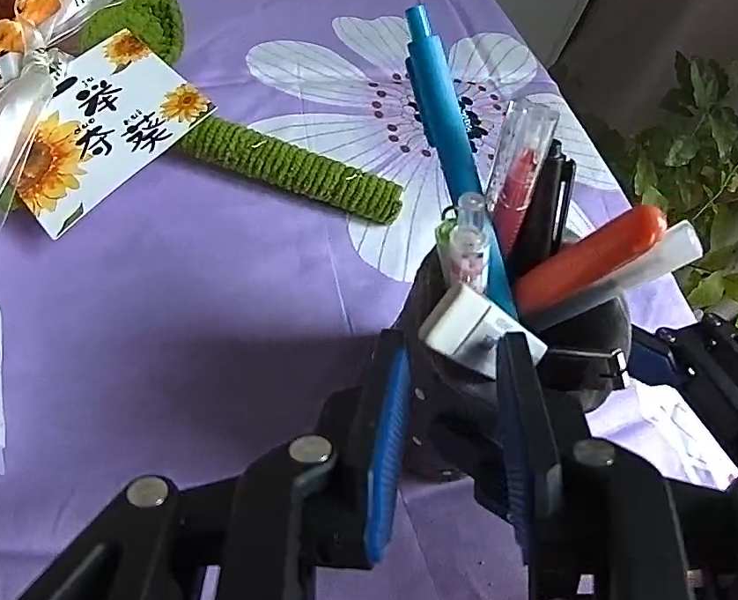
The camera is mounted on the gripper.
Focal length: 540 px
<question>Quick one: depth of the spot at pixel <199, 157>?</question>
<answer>roughly 269 mm</answer>
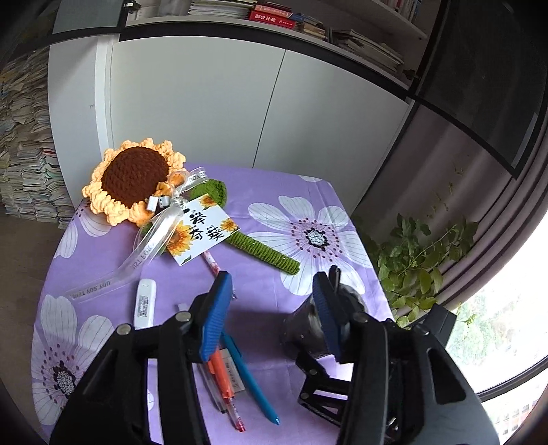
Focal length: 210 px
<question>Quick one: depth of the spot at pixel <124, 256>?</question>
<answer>roughly 253 mm</answer>
